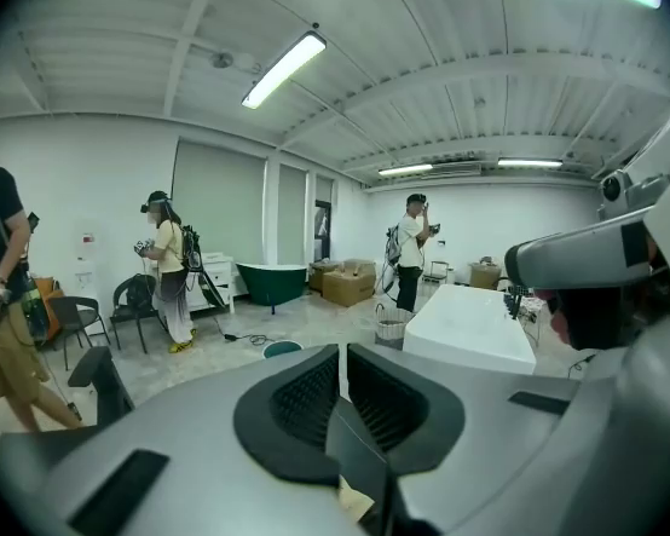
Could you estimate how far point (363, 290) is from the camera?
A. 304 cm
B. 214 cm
A.
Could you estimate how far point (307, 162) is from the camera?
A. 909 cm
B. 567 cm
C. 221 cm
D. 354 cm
D.
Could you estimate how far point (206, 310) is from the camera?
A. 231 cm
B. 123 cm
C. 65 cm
A.
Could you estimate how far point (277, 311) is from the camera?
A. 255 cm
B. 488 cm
A.
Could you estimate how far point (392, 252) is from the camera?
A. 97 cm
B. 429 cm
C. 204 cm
C.
